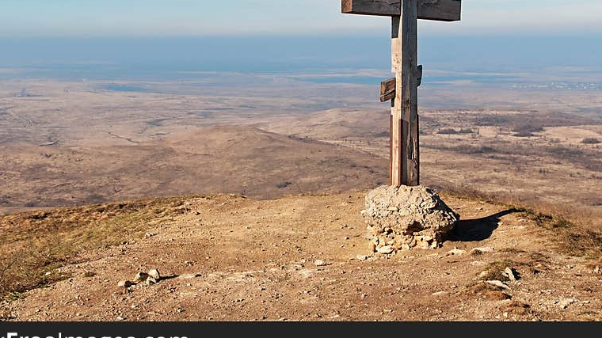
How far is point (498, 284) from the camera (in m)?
6.71
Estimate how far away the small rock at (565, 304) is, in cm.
596.9
